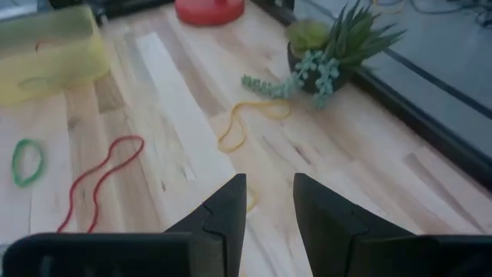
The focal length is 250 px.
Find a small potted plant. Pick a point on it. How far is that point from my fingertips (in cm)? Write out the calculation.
Where the fingertips would meet: pixel (271, 182), depth ≈ 10.9 cm
Small potted plant: pixel (328, 51), depth ≈ 30.1 cm
Forward = object depth - fingertip depth = 30.1 - 10.9 = 19.2 cm
Right of the fingertips ≈ 8.7 cm
Down from the fingertips ≈ -12.6 cm
Total distance = √(forward² + right² + down²) = √(19.2² + 8.7² + (-12.6)²) = 24.6 cm
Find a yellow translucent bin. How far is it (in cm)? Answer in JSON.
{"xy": [54, 58], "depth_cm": 35.4}
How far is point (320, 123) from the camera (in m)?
0.334
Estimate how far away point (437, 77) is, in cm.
166.5
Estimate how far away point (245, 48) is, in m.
0.448
